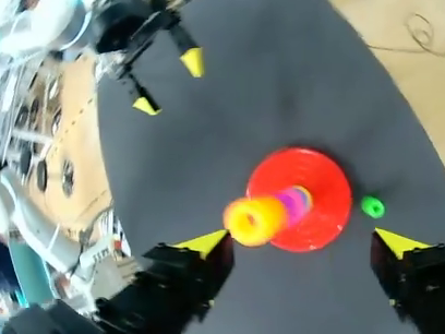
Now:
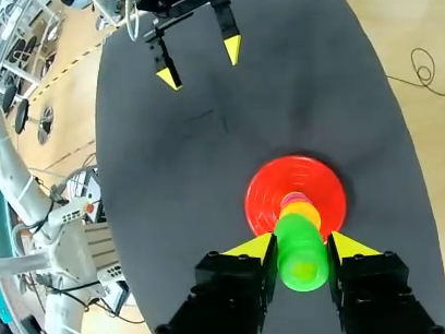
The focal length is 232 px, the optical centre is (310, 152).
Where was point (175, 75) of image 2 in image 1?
[151, 102]
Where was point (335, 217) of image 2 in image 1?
[341, 205]
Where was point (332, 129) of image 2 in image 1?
[321, 114]
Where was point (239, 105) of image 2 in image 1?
[224, 113]
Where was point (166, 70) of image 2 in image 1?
[142, 99]
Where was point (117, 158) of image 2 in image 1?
[127, 191]
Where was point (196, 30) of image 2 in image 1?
[172, 52]
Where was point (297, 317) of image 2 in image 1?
[325, 315]
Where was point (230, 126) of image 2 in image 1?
[220, 135]
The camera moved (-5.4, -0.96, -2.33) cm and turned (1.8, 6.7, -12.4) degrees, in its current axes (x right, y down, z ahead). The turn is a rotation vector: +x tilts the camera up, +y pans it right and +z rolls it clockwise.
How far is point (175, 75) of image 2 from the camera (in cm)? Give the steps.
Match in image 1: (151, 102)
Lens distortion: too large to triangulate
Depth by eye ≈ 27.2 cm
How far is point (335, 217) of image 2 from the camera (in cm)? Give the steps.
Match in image 1: (341, 205)
Lens distortion: small
Without the rotation = (341, 205) rotated by (-1.8, -6.7, 12.4) degrees = (301, 215)
Disparity in x = 301 - 335 = -34 px
Pixels from centre = 301 - 310 = -9 px
Depth = (focal length × move right - pixels from centre × move ahead) / disparity = (232 × (-5.4) - (-9) × (-2.33)) / (-34) = (-1252.8 - 20.97) / (-34) = -1273.77 / (-34) = 37.5 cm
